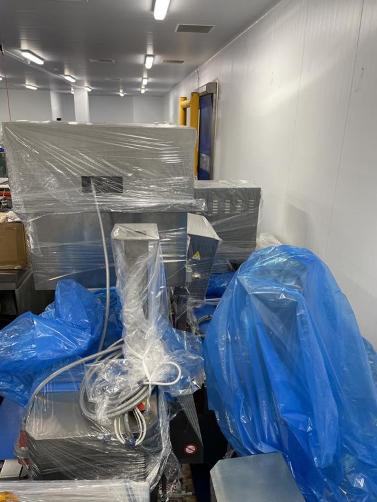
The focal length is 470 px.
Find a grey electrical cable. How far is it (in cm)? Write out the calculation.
Pixel: (107, 268)
Opposite edges: (92, 177), (101, 349)
Span in the image = sqrt((101 - 92)^2 + (349 - 177)^2) = 172 px
Actual span ≈ 84.6 cm
Depth = focal length * actual span / span in the image = 470 * 84.6 / 172 = 231.2 cm
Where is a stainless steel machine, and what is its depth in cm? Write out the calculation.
Pixel: (102, 184)
Opposite edges: (12, 198), (193, 187)
Span in the image = sqrt((193 - 12)^2 + (198 - 187)^2) = 181 px
Actual span ≈ 89.9 cm
Depth = focal length * actual span / span in the image = 470 * 89.9 / 181 = 233.4 cm
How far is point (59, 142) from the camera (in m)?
2.256
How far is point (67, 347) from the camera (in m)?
2.218
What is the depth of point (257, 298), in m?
2.049
